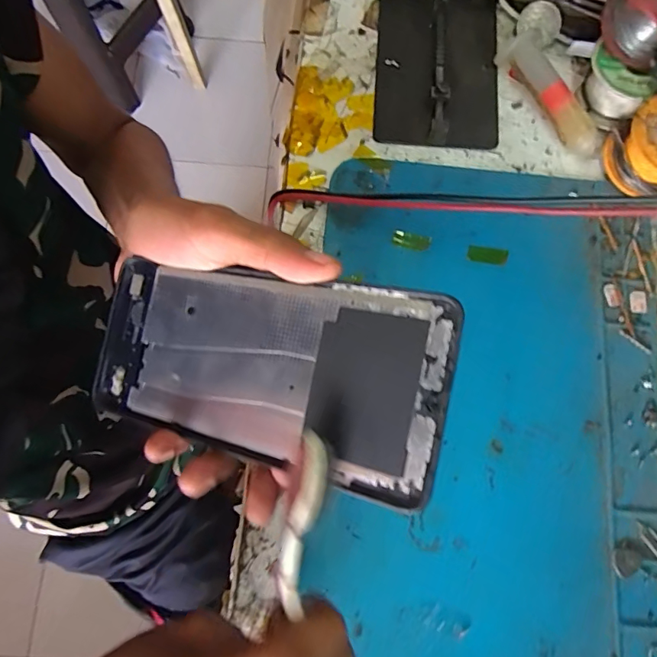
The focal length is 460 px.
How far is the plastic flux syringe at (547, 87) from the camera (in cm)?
29.2
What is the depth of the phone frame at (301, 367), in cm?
18.4
